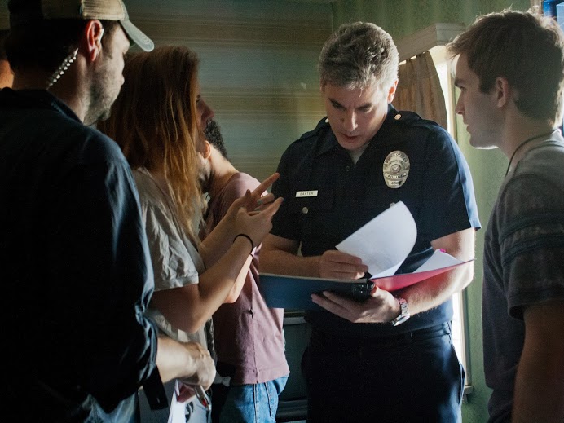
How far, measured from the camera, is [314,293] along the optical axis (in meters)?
1.48

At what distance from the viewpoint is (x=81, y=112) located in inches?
42.0

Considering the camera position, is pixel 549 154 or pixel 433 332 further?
pixel 433 332

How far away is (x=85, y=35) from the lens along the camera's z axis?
40.7 inches

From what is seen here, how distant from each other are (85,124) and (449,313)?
3.63 feet

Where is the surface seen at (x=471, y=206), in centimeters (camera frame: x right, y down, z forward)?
(52, -1, 167)

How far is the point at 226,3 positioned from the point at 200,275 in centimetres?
383

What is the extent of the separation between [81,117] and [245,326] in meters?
1.19

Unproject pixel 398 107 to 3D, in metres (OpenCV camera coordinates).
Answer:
(0.73, -0.65, 3.82)

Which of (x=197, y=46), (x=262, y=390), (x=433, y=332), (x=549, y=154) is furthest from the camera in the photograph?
(x=197, y=46)

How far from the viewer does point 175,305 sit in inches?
50.7

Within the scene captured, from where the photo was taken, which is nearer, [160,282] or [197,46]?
[160,282]

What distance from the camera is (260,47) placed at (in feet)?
15.9

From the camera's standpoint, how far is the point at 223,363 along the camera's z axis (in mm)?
2075

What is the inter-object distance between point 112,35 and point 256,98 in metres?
3.80

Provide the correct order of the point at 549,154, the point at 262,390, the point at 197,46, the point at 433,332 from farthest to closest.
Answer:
1. the point at 197,46
2. the point at 262,390
3. the point at 433,332
4. the point at 549,154

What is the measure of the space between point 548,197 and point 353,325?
0.78 m

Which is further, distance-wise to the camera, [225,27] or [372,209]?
[225,27]

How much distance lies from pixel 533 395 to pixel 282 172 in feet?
3.74

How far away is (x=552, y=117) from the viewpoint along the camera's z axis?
116cm

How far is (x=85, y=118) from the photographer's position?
3.64 ft

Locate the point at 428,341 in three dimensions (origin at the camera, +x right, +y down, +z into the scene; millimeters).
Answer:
(391, 347, 1639)

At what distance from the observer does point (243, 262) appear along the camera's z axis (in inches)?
57.3
